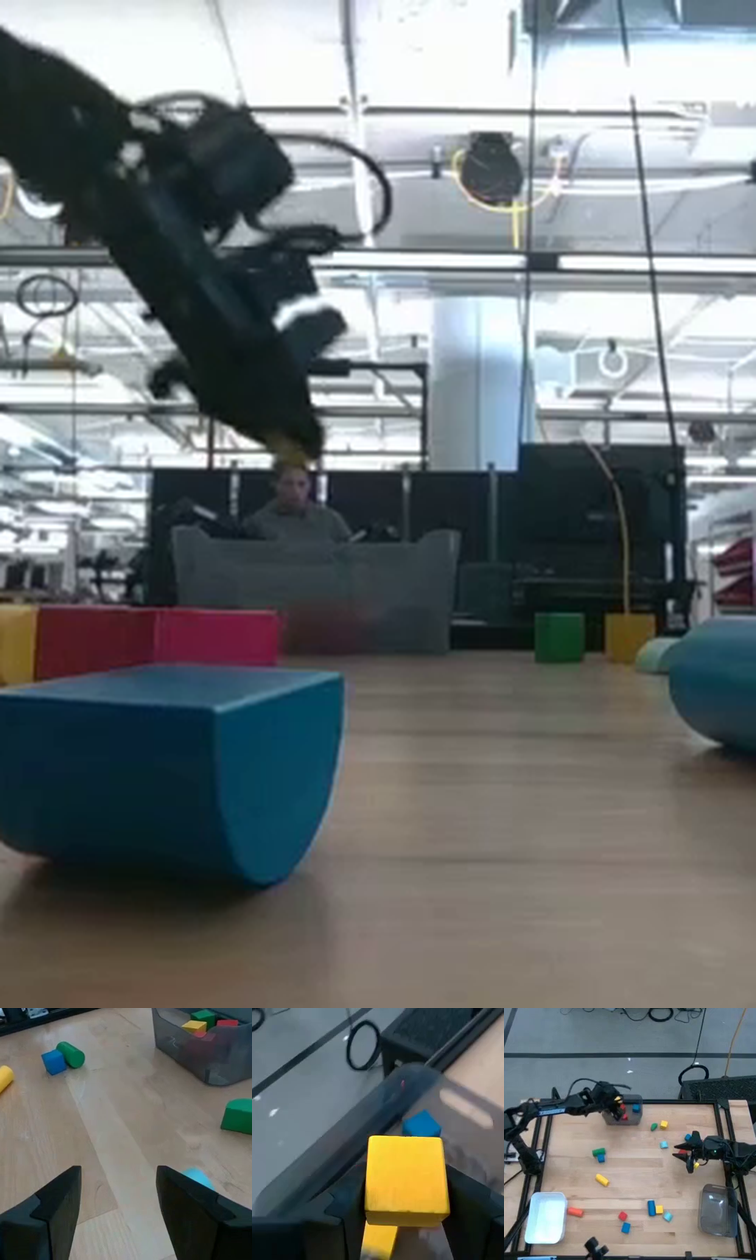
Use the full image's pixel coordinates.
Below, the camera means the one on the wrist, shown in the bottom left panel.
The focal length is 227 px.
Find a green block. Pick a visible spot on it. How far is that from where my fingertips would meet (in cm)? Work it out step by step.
Where the fingertips would meet: at (119, 1174), depth ~ 10.9 cm
Green block: at (246, 1116), depth ~ 22.7 cm
Forward = object depth - fingertip depth = 22.7 - 10.9 = 11.8 cm
Right of the fingertips ~ 14.0 cm
Down from the fingertips ~ -3.7 cm
Distance = sqrt(forward**2 + right**2 + down**2) = sqrt(11.8**2 + 14.0**2 + (-3.7)**2) = 18.7 cm
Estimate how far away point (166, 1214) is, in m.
0.09
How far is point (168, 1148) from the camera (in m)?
0.24
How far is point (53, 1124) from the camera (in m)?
0.30
